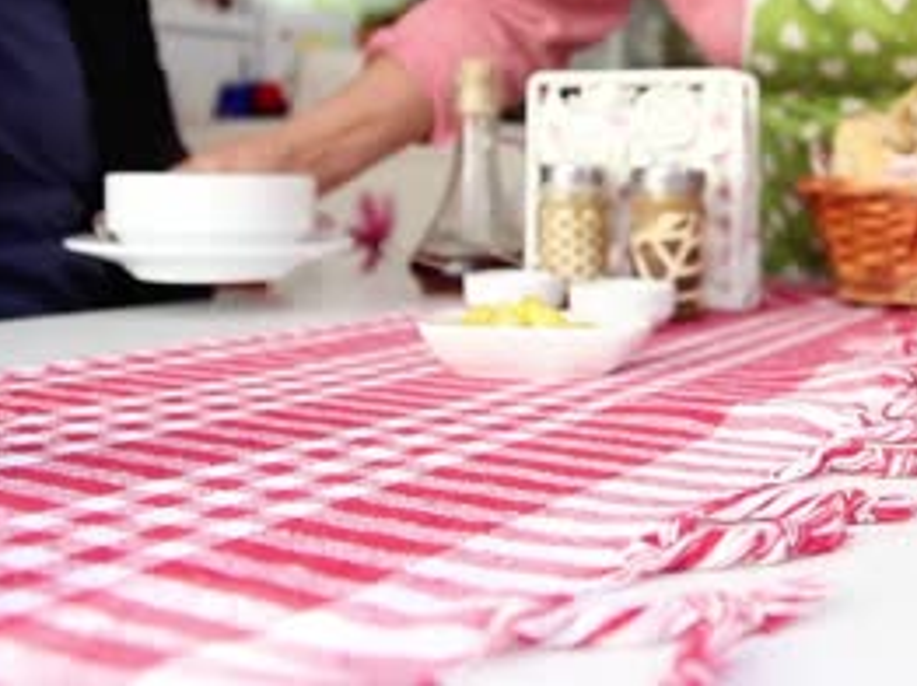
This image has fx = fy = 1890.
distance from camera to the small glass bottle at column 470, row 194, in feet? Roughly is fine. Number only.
4
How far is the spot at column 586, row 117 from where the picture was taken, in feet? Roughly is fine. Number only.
4
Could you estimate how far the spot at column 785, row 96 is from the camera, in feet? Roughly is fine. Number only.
5
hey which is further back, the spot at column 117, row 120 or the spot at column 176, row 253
spot at column 117, row 120
